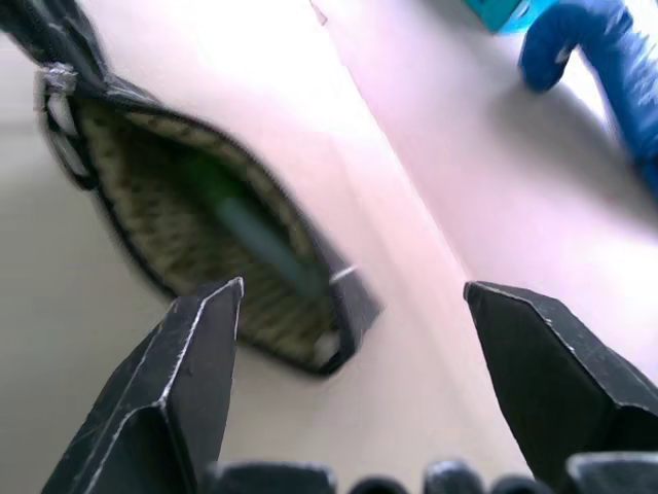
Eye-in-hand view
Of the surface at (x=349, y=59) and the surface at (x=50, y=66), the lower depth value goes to the surface at (x=50, y=66).
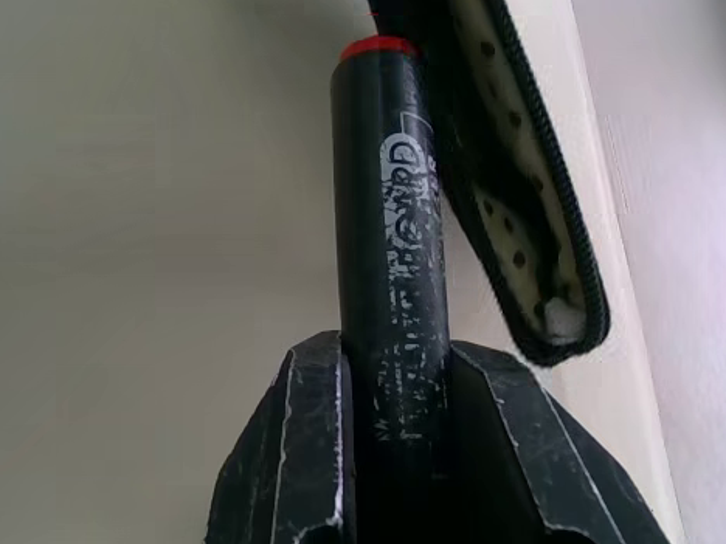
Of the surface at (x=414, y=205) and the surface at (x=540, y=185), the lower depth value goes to the surface at (x=414, y=205).
